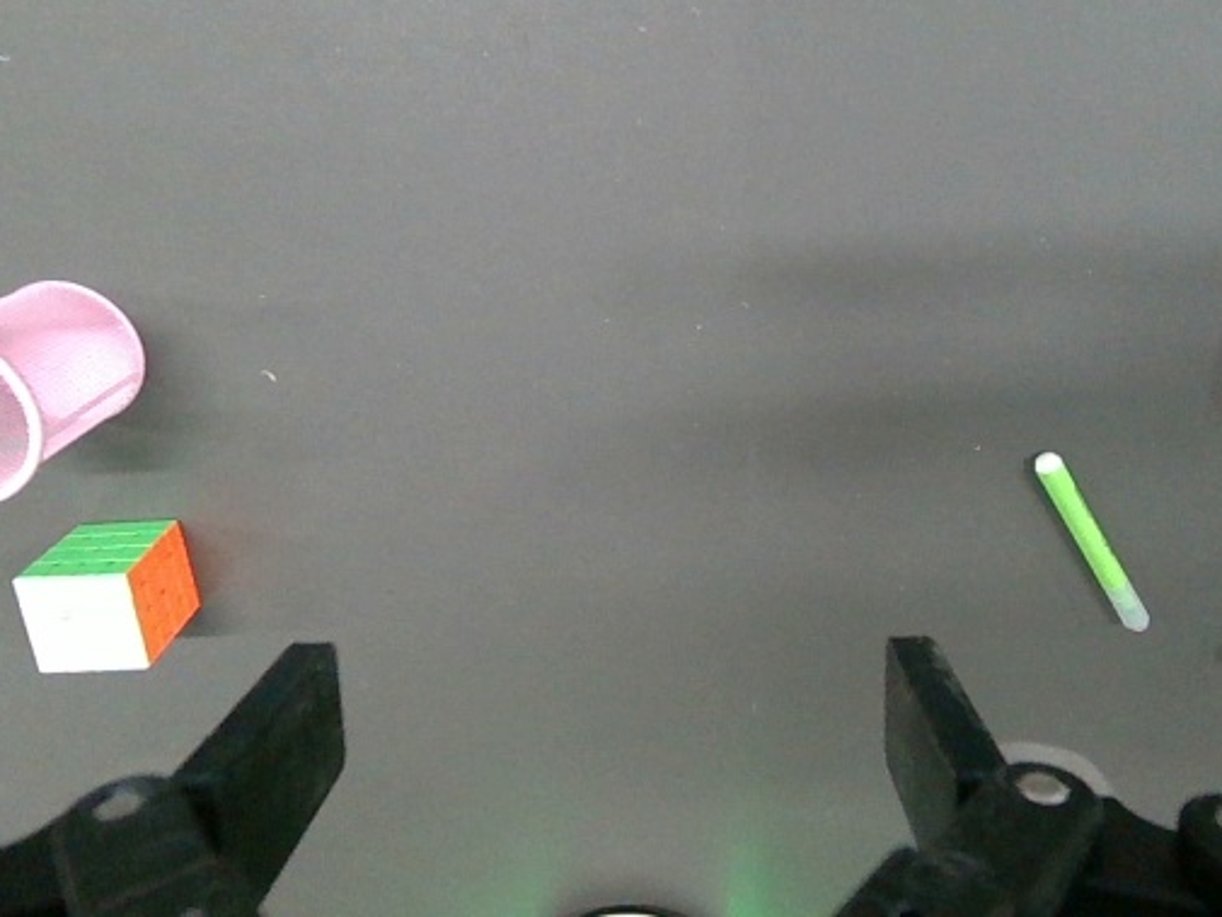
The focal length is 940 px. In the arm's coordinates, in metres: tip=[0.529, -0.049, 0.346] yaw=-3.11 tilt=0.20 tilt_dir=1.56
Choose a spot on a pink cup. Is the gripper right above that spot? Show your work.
Pink cup: at (42, 373)
Where the gripper would land: (659, 278)
Error right in the picture ≈ -0.289 m
Error up in the picture ≈ -0.024 m
Picture right, in the arm's axes = (cos(yaw), sin(yaw)) = (cos(-3.11), sin(-3.11)) = (-1.000, -0.032)
Picture up, in the arm's axes = (-sin(yaw), cos(yaw)) = (0.032, -1.000)
Move = error right × picture right + error up × picture up = -0.289 × (-1.000, -0.032) + (-0.024) × (0.032, -1.000) = (0.288, 0.033) m
Target = tip + move = (0.529, -0.049) + (0.288, 0.033) = (0.817, -0.016) m
Distance to move = √(0.288² + 0.033²) = 0.290 m
Lined up (within 0.02 m)? 0.290 ≥ 0.02, so no
